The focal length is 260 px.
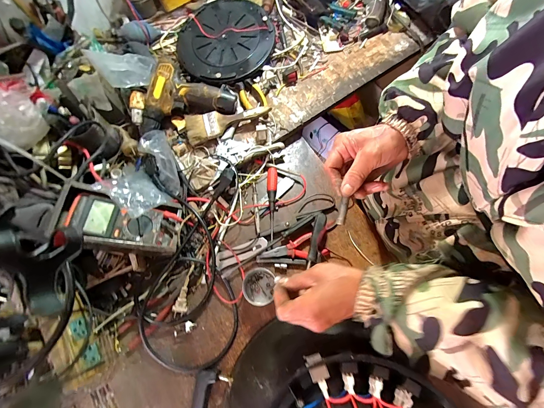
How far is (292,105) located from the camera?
2.093 ft

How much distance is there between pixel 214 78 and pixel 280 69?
0.167 m

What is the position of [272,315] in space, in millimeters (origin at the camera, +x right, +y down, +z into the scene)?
(1, 222, 516)

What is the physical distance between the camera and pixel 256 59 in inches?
25.55

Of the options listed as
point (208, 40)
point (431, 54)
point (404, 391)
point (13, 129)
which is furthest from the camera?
point (208, 40)

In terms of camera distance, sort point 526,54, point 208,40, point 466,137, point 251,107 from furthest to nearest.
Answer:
point 208,40 → point 251,107 → point 466,137 → point 526,54

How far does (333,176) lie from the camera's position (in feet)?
1.216

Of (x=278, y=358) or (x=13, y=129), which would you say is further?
(x=13, y=129)

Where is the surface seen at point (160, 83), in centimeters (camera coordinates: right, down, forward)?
(-24.8, -26.8, 57.6)

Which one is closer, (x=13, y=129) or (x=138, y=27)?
(x=13, y=129)

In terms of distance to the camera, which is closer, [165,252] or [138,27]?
[165,252]

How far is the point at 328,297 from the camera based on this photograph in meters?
0.314

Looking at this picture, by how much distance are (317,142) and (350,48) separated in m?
0.769

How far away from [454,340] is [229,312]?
0.371 metres

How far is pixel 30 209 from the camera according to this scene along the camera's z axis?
0.445 meters

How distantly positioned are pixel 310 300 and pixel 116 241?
1.178 feet

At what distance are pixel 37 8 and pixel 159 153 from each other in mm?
481

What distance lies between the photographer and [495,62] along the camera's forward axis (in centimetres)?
20.9

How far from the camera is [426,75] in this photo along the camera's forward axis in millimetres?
337

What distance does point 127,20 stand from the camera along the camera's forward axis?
718mm

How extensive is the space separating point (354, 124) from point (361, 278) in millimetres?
1106

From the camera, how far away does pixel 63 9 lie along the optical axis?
0.636 metres

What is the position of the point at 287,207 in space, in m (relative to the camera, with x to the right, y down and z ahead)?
(0.036, 0.008, 0.582)
